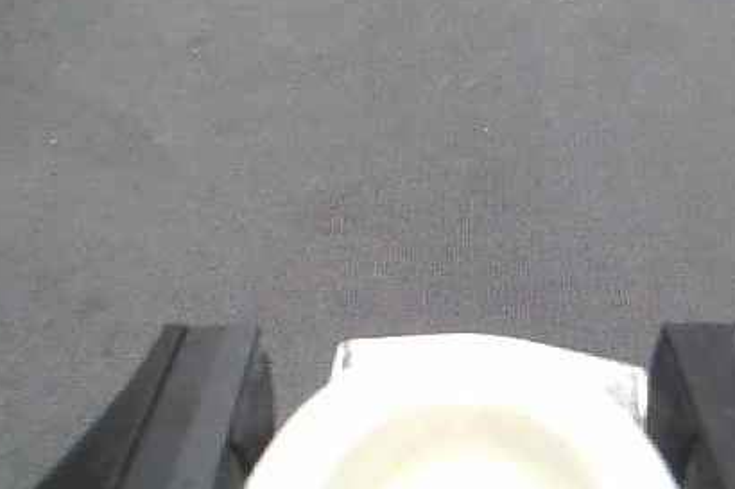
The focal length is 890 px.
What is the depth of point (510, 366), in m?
0.101
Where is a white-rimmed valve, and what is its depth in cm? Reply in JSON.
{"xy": [459, 480], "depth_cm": 9.9}
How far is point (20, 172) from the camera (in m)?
0.508
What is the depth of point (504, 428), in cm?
9.8
